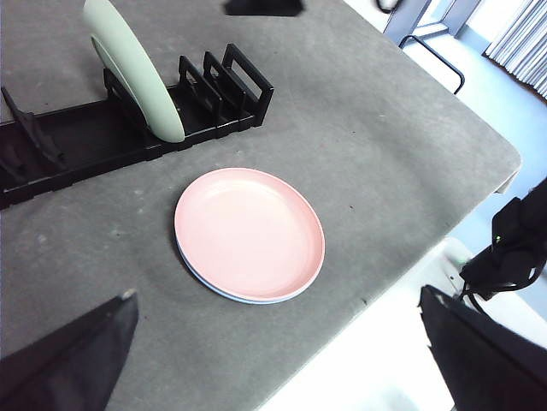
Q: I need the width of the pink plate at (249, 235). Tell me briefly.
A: The width across the pink plate at (249, 235) works out to 20.1 cm.
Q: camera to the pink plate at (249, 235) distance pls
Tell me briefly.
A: The pink plate at (249, 235) is at a depth of 52.6 cm.
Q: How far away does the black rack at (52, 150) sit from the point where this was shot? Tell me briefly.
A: The z-distance from the camera to the black rack at (52, 150) is 50.2 cm.
